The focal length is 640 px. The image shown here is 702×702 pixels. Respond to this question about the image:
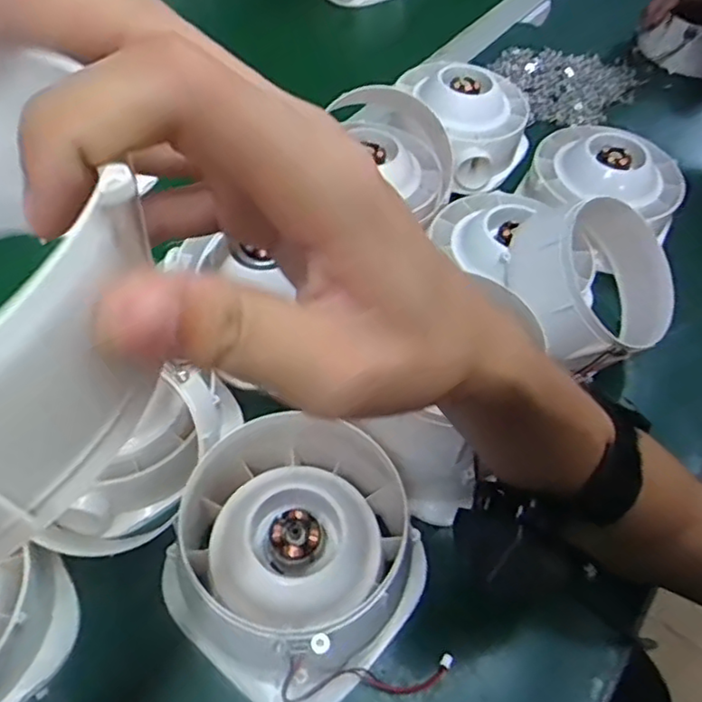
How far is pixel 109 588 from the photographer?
1.222 feet

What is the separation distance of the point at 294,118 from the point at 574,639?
360 mm

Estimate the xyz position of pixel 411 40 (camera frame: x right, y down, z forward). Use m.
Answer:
(0.136, -0.703, 1.441)

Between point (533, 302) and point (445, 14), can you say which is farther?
point (445, 14)

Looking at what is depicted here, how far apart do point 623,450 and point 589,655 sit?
0.158 metres

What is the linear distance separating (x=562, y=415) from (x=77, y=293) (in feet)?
0.602

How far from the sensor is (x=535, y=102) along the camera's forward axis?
689mm

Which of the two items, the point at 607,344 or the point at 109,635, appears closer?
the point at 109,635

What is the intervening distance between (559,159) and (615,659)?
0.404 meters

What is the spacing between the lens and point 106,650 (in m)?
0.358

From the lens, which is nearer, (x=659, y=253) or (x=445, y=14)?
(x=659, y=253)

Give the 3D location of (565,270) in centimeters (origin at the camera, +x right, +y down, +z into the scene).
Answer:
(14.3, -5.3, 42.5)

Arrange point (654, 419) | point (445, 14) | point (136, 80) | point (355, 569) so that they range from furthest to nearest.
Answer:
1. point (445, 14)
2. point (654, 419)
3. point (355, 569)
4. point (136, 80)

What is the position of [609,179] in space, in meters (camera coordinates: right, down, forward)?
(0.221, -0.146, 0.544)

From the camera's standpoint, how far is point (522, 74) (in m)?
0.716

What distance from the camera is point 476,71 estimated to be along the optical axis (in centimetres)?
60.6

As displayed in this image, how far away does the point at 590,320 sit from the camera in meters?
0.423

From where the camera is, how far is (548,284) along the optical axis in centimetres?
43.5

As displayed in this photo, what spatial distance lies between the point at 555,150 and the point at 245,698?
0.503 meters

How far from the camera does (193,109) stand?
0.113 m

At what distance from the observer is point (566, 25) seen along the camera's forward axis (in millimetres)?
795

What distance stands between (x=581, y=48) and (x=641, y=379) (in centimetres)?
49.9

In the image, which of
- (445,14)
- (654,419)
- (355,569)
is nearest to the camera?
(355,569)
